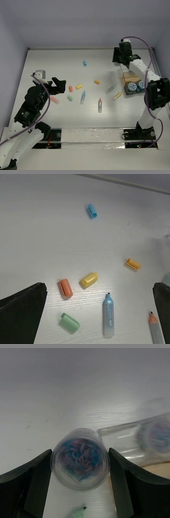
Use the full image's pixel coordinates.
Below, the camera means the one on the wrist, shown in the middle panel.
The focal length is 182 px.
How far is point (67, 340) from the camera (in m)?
0.369
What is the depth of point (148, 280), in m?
0.527
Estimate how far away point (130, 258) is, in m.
0.515
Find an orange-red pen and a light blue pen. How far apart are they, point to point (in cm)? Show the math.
Orange-red pen: pixel (156, 332), depth ≈ 45.3 cm
Light blue pen: pixel (108, 315), depth ≈ 42.0 cm
Offset across the image ≈ 13.1 cm
Depth offset = 45.3 − 42.0 = 3.3 cm
Straight-line distance = √(offset across the image² + depth offset²) = √(13.1² + 3.3²) = 13.5 cm
